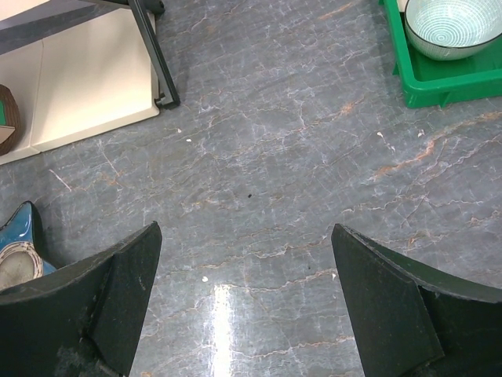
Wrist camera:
Which one is closer to the fingertips here, the tray @ (x=431, y=82) or the bowl @ (x=447, y=29)?
the tray
